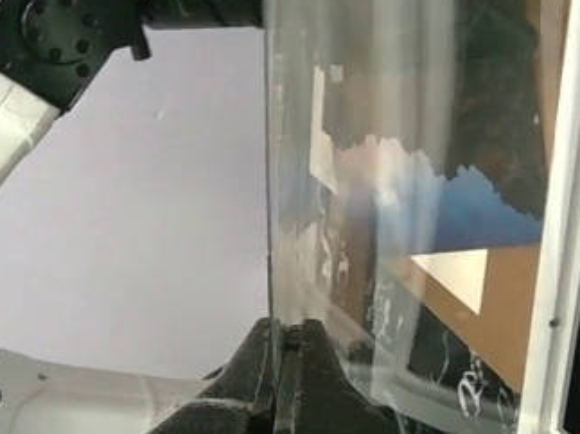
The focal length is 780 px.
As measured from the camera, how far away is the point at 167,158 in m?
0.828

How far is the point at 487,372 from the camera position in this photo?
1.682 feet

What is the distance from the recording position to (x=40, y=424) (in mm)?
486

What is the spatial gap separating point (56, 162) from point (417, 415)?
0.434 m

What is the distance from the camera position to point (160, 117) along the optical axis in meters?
0.812

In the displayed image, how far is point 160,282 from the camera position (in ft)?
2.846

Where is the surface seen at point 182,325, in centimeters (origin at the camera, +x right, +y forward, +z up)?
(-12.2, 89.2, -12.5)

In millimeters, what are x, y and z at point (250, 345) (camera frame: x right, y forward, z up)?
(-6, 125, -21)

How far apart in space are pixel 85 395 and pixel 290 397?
44.1 centimetres

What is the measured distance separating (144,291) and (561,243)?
56.0 cm

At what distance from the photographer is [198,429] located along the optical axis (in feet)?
0.292

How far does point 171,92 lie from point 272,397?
0.734 metres

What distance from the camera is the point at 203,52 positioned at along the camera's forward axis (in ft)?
2.645

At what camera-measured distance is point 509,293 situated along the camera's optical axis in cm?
47.7

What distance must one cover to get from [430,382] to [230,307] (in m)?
0.366

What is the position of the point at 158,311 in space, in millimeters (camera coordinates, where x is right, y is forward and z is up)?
(-145, 878, -106)

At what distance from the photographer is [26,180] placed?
2.581 ft
